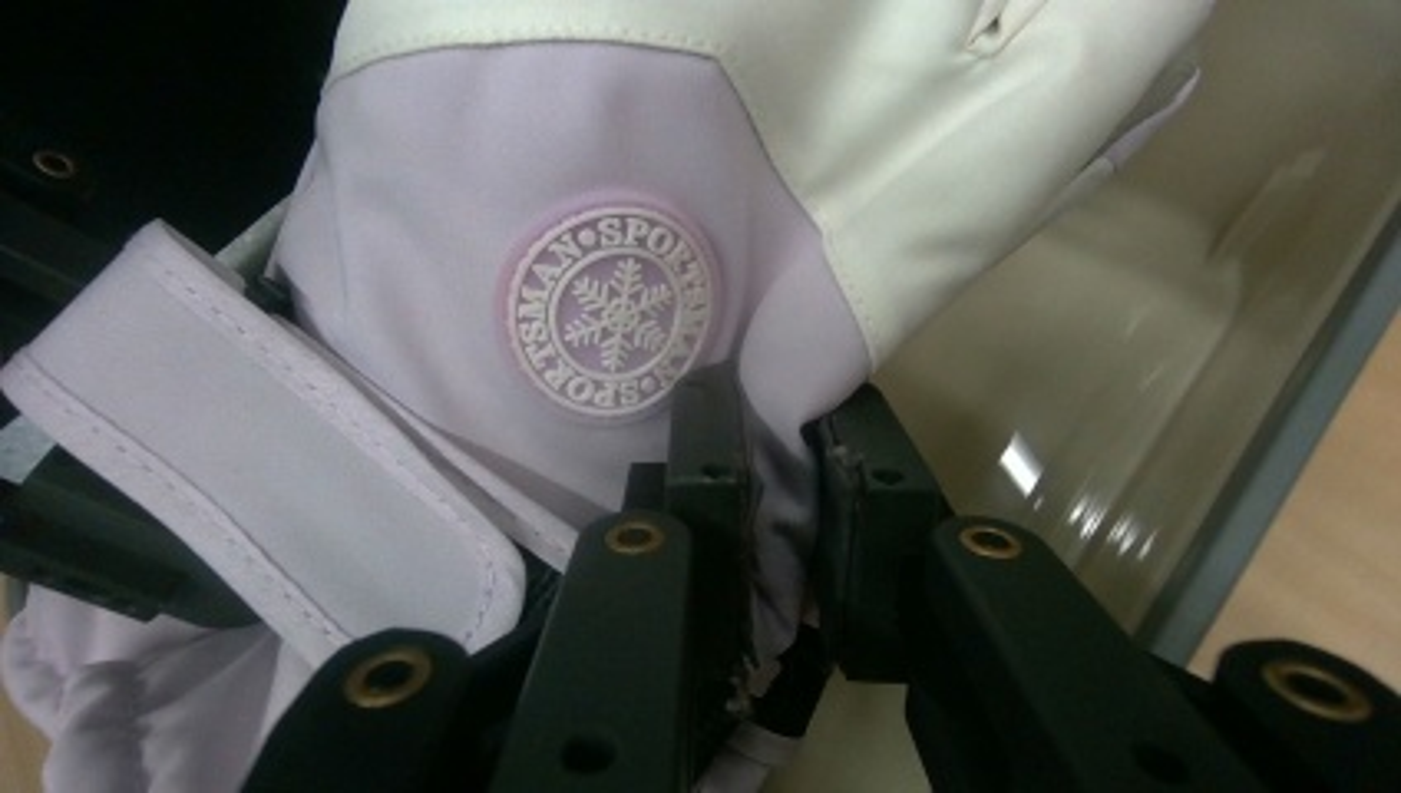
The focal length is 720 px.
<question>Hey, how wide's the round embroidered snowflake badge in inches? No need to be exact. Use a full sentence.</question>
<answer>Width-wise, the round embroidered snowflake badge comes in at 1 inch.</answer>
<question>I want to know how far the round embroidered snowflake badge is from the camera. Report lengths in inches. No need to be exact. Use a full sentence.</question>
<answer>Relative to the camera, the round embroidered snowflake badge sits at a depth of 3 inches.</answer>
